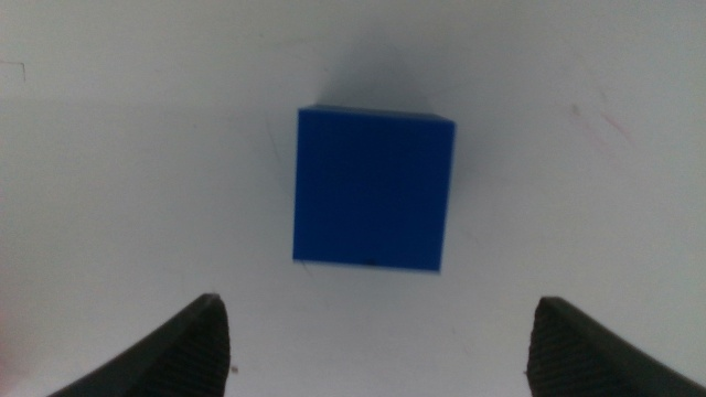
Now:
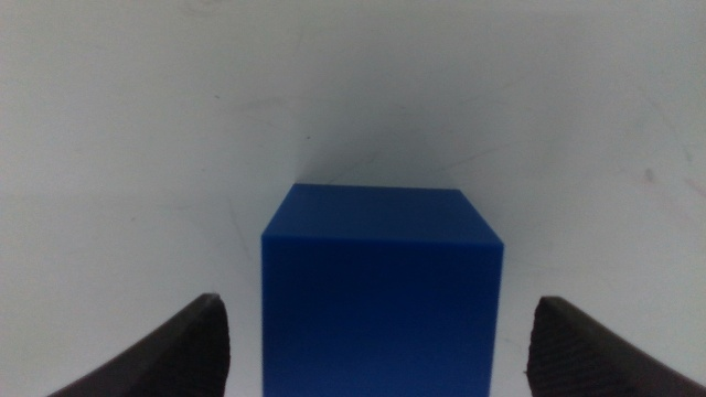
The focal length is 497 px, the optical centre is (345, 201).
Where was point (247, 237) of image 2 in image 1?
[277, 143]
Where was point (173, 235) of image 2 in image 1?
[223, 139]
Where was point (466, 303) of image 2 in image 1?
[430, 161]
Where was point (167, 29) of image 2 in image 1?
out of view
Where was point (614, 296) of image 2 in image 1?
[549, 201]
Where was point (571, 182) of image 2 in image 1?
[518, 112]
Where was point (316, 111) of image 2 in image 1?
[333, 51]
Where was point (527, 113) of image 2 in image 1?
[487, 59]
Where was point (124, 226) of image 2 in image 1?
[187, 131]
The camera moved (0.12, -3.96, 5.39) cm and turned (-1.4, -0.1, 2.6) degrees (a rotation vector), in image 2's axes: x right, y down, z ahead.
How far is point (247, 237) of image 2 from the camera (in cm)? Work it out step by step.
Same point in image 1: (277, 143)
Lens distortion: small
Without the rotation = (277, 143) rotated by (1.4, 0.1, -2.6) degrees = (275, 134)
Shift in y = 134 − 237 = -103 px
Pixels from centre = 134 − 201 = -67 px
Depth = (focal length × move down − pixels from centre × move ahead) ÷ shift = (497 × (-3.96) − (-67) × 5.39) ÷ (-103) = (-1968.12 − (-361.13)) ÷ (-103) = -1606.99 ÷ (-103) = 15.6 cm
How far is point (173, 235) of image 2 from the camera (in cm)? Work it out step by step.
Same point in image 1: (223, 139)
Lens distortion: small
Without the rotation = (223, 139) rotated by (1.4, 0.1, -2.6) degrees = (221, 132)
Shift in y = 132 − 235 = -103 px
Pixels from centre = 132 − 201 = -69 px
Depth = (focal length × move down − pixels from centre × move ahead) ÷ shift = (497 × (-3.96) − (-69) × 5.39) ÷ (-103) = (-1968.12 − (-371.91)) ÷ (-103) = -1596.21 ÷ (-103) = 15.5 cm
